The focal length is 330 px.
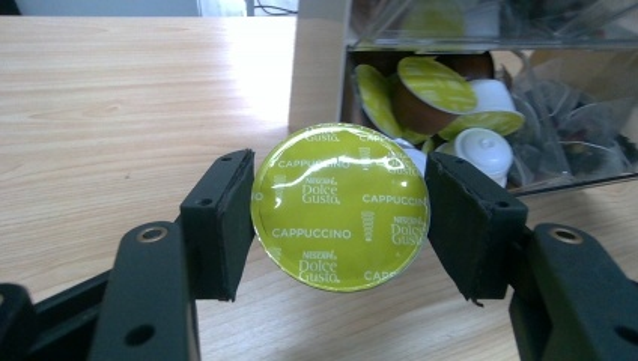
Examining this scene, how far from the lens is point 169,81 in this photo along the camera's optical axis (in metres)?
0.336

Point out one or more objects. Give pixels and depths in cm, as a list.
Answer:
- green cappuccino capsule [340,206]: 8.6 cm

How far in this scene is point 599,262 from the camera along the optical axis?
2.40 inches

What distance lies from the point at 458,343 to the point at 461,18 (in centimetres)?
18.7

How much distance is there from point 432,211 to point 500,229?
0.084 ft

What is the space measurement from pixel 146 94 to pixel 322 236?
0.307m

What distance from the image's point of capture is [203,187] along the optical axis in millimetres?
81

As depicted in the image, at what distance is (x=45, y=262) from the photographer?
0.197 m

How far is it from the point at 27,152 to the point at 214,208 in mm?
272

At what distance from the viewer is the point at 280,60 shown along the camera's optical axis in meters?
0.395

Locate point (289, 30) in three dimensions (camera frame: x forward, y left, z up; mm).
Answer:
(453, 41, 209)

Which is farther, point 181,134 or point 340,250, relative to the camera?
point 181,134

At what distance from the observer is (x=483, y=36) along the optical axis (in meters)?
0.184

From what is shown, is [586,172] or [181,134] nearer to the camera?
[586,172]

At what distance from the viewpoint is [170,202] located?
0.781 ft

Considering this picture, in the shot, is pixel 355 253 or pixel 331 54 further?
pixel 331 54

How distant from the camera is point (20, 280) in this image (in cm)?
18.9

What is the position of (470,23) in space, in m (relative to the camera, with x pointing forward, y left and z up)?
(0.175, -0.081, 0.085)
